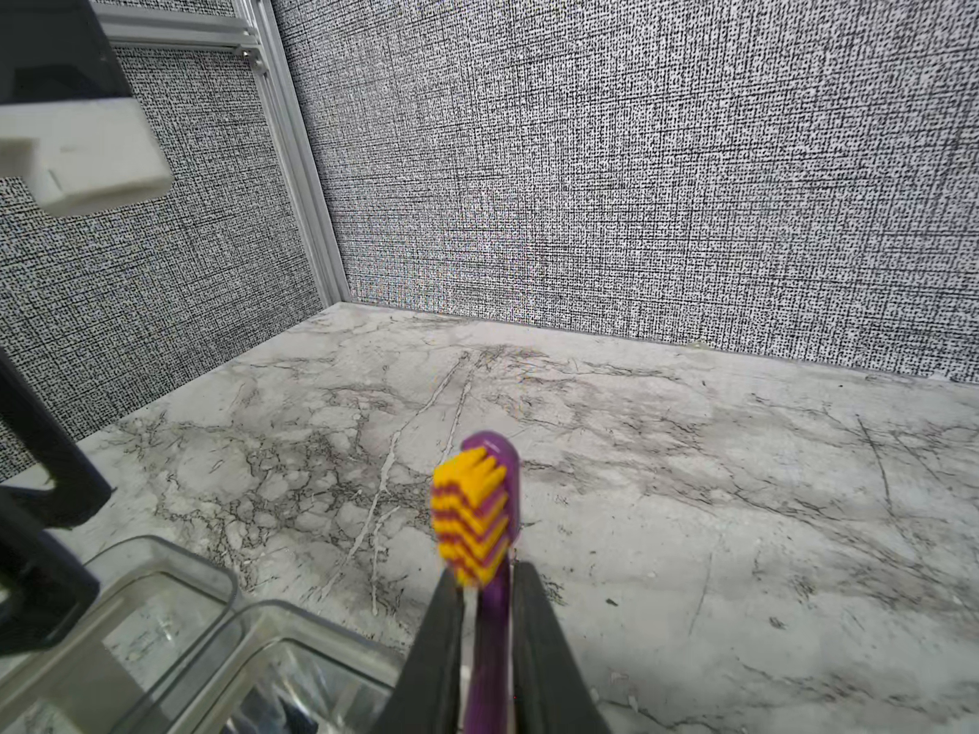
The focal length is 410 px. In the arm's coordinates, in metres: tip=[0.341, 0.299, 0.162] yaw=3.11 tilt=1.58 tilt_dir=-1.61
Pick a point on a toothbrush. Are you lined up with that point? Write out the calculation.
Toothbrush: pixel (476, 480)
Going straight down, the gripper lands at: (490, 590)
Error right in the image ≈ 0.002 m
Error up in the image ≈ -0.003 m
Image right, in the arm's axes = (cos(yaw), sin(yaw)) = (cos(3.11), sin(3.11)) = (-1.000, 0.032)
Image up, in the arm's axes = (-sin(yaw), cos(yaw)) = (-0.032, -1.000)
Move = error right × image right + error up × image up = 0.002 × (-1.000, 0.032) + (-0.003) × (-0.032, -1.000) = (-0.002, 0.003) m
New position = tip + move = (0.341, 0.299) + (-0.002, 0.003) = (0.339, 0.302) m
Distance to move = √((-0.002)² + 0.003²) = 0.004 m
Lined up (within 0.02 m)? 0.004 < 0.02, so yes
